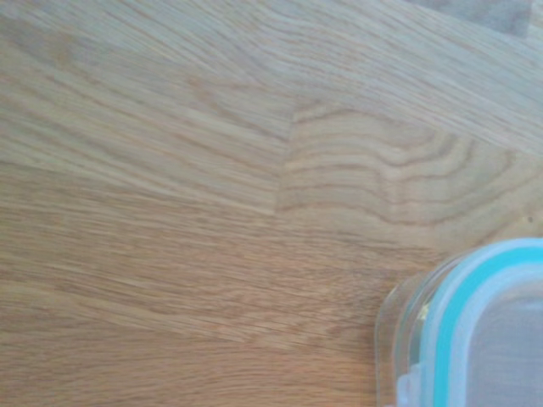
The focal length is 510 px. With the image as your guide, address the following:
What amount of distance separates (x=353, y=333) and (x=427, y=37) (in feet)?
0.426

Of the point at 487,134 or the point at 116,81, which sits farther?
the point at 487,134

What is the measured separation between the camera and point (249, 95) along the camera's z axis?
202 mm

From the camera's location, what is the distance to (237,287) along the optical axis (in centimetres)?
19.7

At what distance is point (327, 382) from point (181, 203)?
3.60 inches

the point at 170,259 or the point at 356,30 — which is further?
the point at 356,30

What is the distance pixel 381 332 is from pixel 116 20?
0.158m

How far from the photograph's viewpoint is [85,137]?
0.188 metres

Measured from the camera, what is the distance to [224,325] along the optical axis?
195 mm

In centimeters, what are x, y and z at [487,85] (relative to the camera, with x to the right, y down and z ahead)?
(9.2, -5.4, 22.7)

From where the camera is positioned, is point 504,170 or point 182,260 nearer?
point 182,260

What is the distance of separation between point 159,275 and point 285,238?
0.051 meters

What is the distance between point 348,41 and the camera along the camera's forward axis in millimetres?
213

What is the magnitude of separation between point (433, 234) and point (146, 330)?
12.3 cm

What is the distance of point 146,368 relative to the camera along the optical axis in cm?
18.8

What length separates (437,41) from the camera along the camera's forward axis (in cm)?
22.2

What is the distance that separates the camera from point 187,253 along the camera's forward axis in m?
0.194

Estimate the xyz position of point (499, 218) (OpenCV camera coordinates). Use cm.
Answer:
(9.7, 0.5, 22.5)

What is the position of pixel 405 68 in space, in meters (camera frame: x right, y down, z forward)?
(0.054, -0.059, 0.218)

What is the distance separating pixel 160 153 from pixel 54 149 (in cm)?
3.7

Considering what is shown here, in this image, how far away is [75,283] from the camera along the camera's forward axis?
0.603ft
